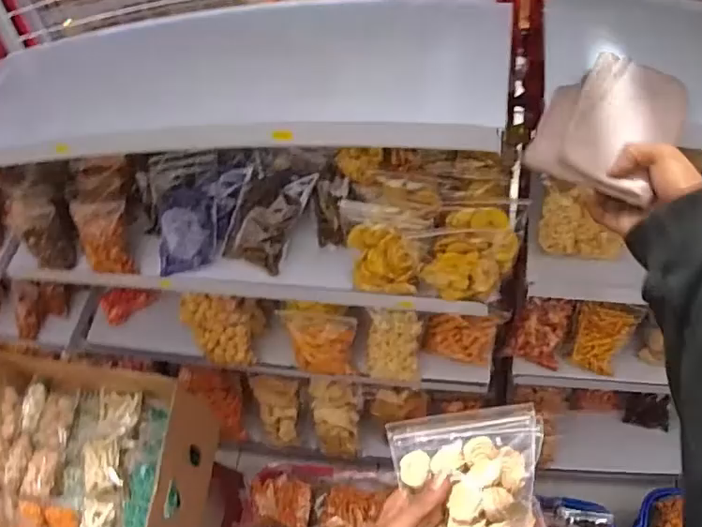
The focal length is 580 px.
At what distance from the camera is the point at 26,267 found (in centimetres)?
97.7

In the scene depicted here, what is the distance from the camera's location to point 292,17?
786 mm

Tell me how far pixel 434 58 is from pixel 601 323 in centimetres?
56.6

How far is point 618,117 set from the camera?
468mm

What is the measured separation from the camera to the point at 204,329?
1.060 m

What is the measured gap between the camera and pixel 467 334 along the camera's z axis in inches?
39.13

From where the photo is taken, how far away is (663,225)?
387mm

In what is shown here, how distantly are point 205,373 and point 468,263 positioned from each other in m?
0.905

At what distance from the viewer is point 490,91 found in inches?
21.92

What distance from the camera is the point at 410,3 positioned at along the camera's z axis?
72.7cm

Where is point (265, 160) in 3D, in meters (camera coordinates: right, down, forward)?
(-0.136, -0.161, 0.888)

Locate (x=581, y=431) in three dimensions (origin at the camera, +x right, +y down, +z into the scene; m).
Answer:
(0.568, 0.418, 1.311)

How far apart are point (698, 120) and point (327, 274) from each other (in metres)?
0.578

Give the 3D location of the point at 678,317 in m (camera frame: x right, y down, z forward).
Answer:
(0.240, 0.036, 0.375)

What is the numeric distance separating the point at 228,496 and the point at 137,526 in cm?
49.3

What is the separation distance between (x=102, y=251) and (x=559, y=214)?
70.0 centimetres

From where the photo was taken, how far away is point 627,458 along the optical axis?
4.321ft
